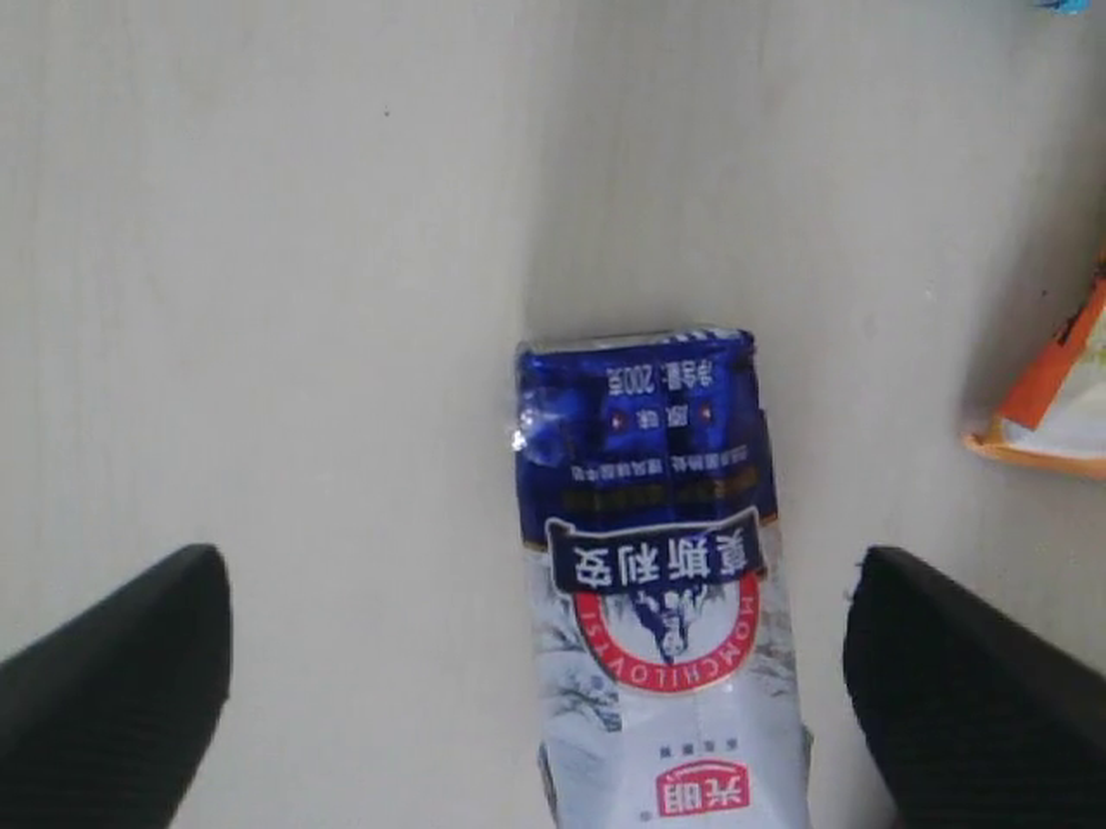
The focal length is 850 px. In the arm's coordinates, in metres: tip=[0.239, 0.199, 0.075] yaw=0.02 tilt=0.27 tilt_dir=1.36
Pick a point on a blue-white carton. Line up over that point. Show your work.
Blue-white carton: pixel (654, 553)
Going straight down, the gripper lands at: (527, 514)
Offset right in the picture ≈ 0.023 m
Offset up in the picture ≈ -0.004 m
Picture right, in the arm's axes = (cos(yaw), sin(yaw)) = (cos(0.02), sin(0.02)) = (1.000, 0.020)
Picture up, in the arm's axes = (-sin(yaw), cos(yaw)) = (-0.020, 1.000)
Move = offset right × picture right + offset up × picture up = 0.023 × (1.000, 0.020) + (-0.004) × (-0.020, 1.000) = (0.023, -0.004) m
New position = tip + move = (0.239, 0.199) + (0.023, -0.004) = (0.262, 0.195) m
Length of the move = √(0.023² + (-0.004)²) = 0.023 m
Lined up to begin with (within 0.02 m)? 0.023 ≥ 0.02, so no
